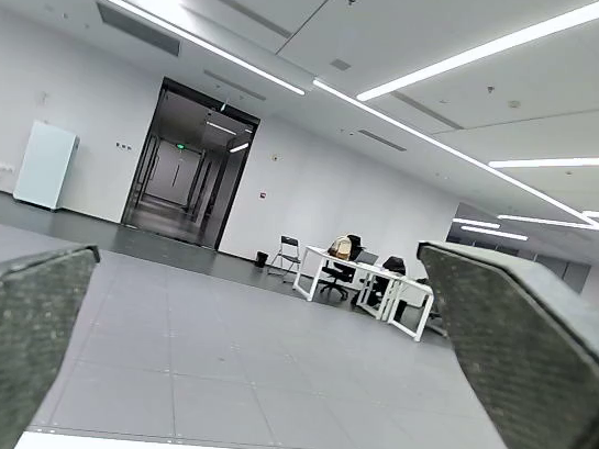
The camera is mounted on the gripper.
Q1. Can you tell how far the point at 516,421 is from the camera? Round it. Use a full sentence.
A1. The range from the camera to the point at 516,421 is 7 centimeters.

Q2. So is the point at 30,321 further from the camera than 10 centimeters, would you say?
A2. Nope.

Q3. For this image, determine the depth of the point at 6,290. Round it. Use a full sentence.
A3. The point at 6,290 appears at a camera distance of 7 centimeters.

Q4. Is the point at 275,434 at less than 60 centimeters from the camera?
A4. Nope.

Q5. I'd like to know how much farther the point at 340,433 is than the point at 81,265 from where the camera is. Round it. Use a full sentence.
A5. The camera's distance to the point at 340,433 is greater than its distance to the point at 81,265 by 146 centimeters.

Q6. The point at 175,369 is less than 80 centimeters from camera, true?
A6. Nope.

